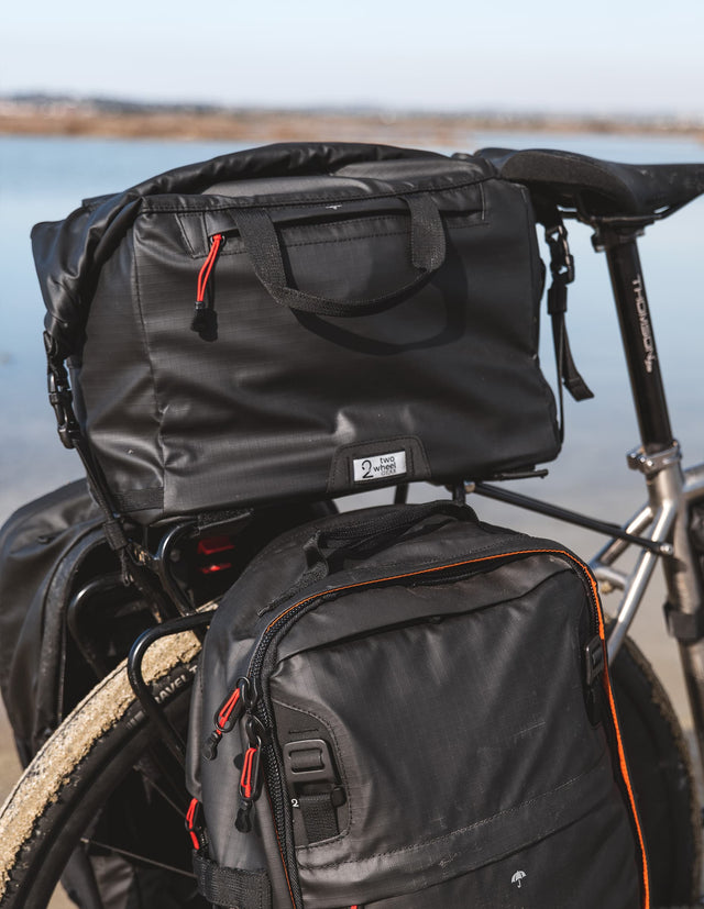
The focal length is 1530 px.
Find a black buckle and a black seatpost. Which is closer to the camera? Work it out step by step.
Black buckle: pixel (63, 410), depth ≈ 115.8 cm
Black seatpost: pixel (636, 335), depth ≈ 134.2 cm
Comparison: 115.8 < 134.2
Answer: black buckle
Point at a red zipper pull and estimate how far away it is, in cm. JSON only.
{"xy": [204, 284], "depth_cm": 110.2}
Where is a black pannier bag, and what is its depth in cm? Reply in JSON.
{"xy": [300, 324], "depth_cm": 114.1}
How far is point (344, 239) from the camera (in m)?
1.150
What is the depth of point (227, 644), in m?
1.109
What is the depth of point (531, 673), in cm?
113.2
